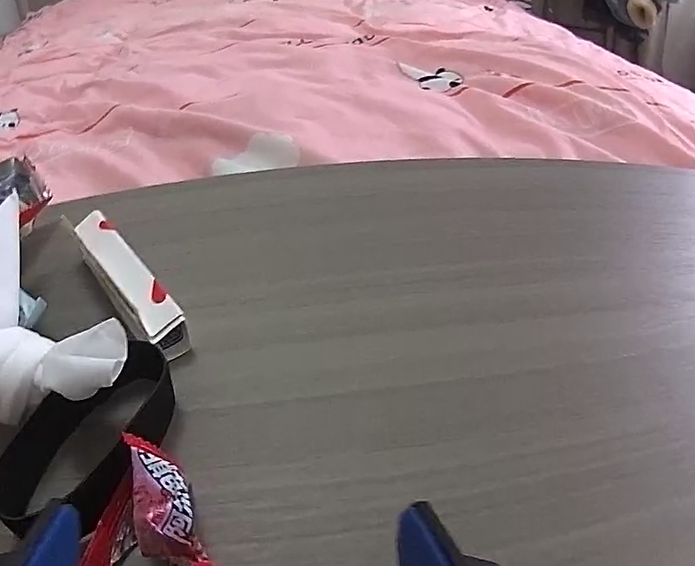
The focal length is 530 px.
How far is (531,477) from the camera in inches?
5.59

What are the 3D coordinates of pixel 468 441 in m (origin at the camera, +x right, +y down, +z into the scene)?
(0.037, 0.046, 0.151)

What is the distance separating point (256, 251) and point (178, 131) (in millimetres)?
314

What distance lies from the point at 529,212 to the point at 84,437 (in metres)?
0.22

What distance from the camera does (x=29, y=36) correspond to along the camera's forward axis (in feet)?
4.04

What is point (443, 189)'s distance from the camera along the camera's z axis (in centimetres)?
26.0

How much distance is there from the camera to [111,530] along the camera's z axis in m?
0.12

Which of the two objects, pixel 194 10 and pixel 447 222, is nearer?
pixel 447 222

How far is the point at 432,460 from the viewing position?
0.15m

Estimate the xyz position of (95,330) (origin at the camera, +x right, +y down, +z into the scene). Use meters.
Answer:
(-0.070, 0.012, 0.136)

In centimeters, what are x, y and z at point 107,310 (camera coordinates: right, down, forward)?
(-9.2, 0.9, 19.0)

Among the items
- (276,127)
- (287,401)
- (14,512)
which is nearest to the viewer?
(14,512)

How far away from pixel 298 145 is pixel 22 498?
34.2 centimetres

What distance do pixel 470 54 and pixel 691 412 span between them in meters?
0.59

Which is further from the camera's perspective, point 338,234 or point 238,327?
point 338,234

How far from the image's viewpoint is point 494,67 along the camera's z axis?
2.003 ft

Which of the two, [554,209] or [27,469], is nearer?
[27,469]

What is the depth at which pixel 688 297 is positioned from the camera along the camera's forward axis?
21.0cm

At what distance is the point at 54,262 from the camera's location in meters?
0.21

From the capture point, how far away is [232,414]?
15.6 centimetres

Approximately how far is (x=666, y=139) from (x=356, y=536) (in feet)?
1.80

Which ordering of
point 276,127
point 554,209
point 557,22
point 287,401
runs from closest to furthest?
point 287,401
point 554,209
point 276,127
point 557,22

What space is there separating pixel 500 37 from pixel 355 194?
0.69 metres
